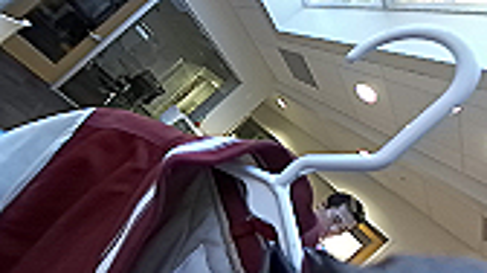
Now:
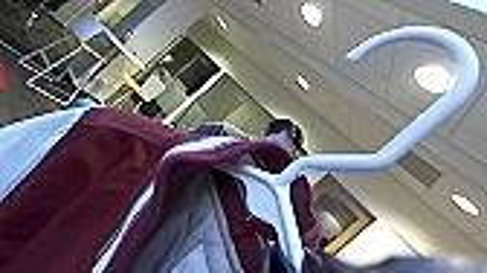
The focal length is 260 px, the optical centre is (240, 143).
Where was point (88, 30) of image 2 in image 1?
[171, 118]
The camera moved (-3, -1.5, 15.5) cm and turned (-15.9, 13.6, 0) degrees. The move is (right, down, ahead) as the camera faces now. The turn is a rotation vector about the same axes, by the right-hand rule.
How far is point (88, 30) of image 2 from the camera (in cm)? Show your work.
Match in image 1: (171, 118)
Lens distortion: small
With the camera's turn undone = (171, 118) rotated by (15.9, -13.6, 0) degrees = (90, 34)
Shift in y = 34 - 30 = 4 px, too small to triangulate
Estimated depth: about 304.4 cm
